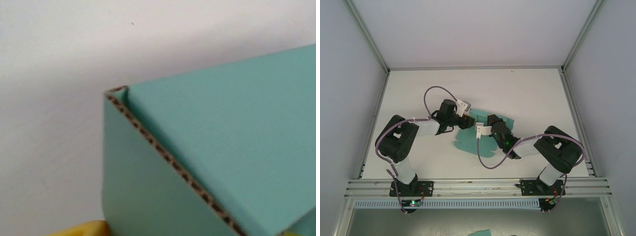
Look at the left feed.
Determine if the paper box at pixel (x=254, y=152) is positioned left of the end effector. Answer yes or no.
No

